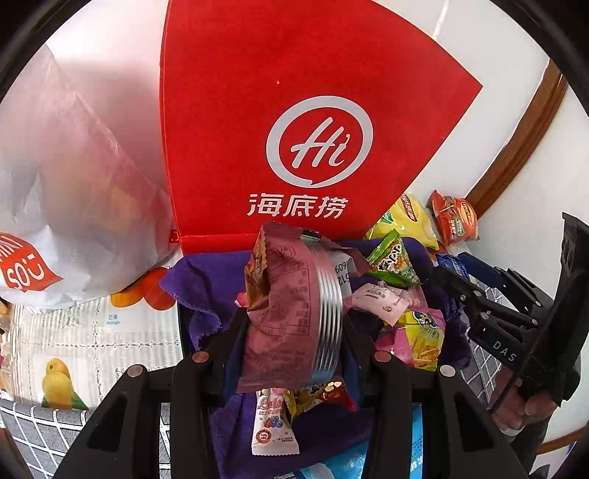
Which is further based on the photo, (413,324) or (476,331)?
(413,324)

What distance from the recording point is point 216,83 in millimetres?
93

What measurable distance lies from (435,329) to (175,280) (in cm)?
26.1

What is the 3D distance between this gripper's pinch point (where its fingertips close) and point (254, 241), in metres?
0.115

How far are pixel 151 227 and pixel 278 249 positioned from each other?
0.167 metres

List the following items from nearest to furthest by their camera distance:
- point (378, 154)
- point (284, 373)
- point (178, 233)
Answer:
point (284, 373) < point (378, 154) < point (178, 233)

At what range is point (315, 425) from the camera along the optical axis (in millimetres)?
166

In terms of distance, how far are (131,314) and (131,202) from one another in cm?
11.4

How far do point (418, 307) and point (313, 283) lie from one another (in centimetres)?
21.8

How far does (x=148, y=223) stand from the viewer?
0.186m

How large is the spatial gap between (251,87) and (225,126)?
0.100 feet

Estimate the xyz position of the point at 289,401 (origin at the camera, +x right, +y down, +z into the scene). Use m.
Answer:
(0.000, 0.118, 0.156)

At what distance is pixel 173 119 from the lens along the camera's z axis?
10.3 centimetres

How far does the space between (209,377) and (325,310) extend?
0.049 metres

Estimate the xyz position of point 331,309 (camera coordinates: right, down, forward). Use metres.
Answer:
(0.016, 0.020, 0.083)

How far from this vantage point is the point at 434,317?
21.9 centimetres

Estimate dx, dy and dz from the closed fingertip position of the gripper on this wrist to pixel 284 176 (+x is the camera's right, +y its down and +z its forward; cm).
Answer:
(-0.4, -9.7, 4.1)

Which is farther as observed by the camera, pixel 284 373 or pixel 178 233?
pixel 178 233

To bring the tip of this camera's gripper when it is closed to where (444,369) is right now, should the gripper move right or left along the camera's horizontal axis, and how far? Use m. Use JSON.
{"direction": "right", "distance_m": 0.057}

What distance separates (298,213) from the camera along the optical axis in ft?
0.696

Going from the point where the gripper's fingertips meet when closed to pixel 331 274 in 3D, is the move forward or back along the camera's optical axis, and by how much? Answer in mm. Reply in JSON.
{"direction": "back", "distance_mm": 41}

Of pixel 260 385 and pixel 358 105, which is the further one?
pixel 358 105

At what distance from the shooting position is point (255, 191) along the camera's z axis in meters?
0.177

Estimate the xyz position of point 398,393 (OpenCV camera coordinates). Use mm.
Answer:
(33, 42, 54)

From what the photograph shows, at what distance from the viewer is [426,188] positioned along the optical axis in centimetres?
41.2

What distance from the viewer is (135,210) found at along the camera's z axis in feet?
0.535

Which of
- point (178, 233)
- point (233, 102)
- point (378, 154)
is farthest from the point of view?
point (178, 233)
